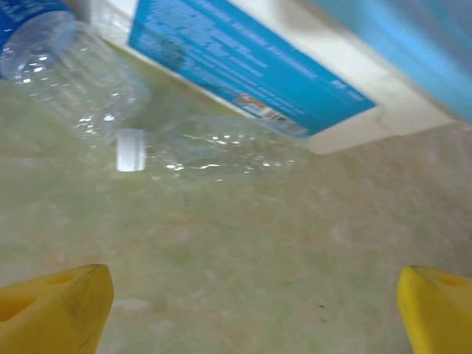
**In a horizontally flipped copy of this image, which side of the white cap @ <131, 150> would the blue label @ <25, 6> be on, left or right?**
Right

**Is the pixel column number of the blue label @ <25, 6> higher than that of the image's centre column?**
No

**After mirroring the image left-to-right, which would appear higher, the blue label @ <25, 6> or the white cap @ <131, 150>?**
The blue label

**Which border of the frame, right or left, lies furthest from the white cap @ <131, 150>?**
Right

